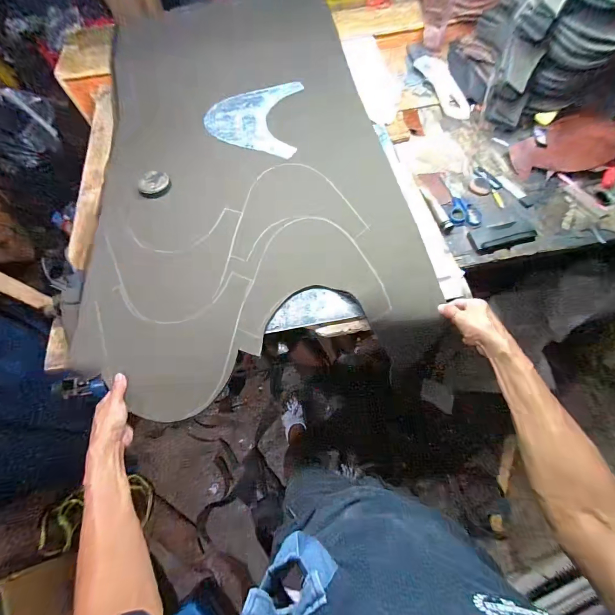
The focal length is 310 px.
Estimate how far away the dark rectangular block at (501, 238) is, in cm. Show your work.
Opposite edges: (470, 243), (535, 230)
True size ≈ 15.4 cm
Apparent size = sqrt((535 - 470)^2 + (243 - 230)^2) = 66 px
Depth = focal length * true size / apparent size = 310 * 15.4 / 66 = 72.3 cm
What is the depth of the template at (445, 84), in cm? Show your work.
Opposite edges: (423, 55), (465, 120)
True size ≈ 24.0 cm
Apparent size = sqrt((465 - 423)^2 + (120 - 55)^2) = 77 px
Depth = focal length * true size / apparent size = 310 * 24.0 / 77 = 96.6 cm
